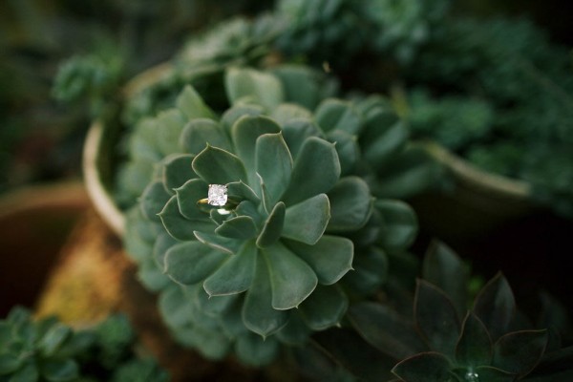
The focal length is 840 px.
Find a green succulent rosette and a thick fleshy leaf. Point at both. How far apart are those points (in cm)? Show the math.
Green succulent rosette: at (266, 217), depth ~ 35.0 cm
Thick fleshy leaf: at (262, 304), depth ~ 35.0 cm
Gap across the image ~ 3.6 cm
Depth gap = 35.0 - 35.0 = 0.0 cm
Straight-line distance = sqrt(gap across the image**2 + depth gap**2) = sqrt(3.6**2 + 0.0**2) = 3.6 cm
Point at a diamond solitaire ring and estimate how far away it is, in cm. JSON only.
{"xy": [218, 198], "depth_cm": 33.3}
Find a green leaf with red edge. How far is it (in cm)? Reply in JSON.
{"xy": [386, 329], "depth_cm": 36.4}
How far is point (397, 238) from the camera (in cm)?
38.1
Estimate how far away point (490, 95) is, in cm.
53.8
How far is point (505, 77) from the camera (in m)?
0.519
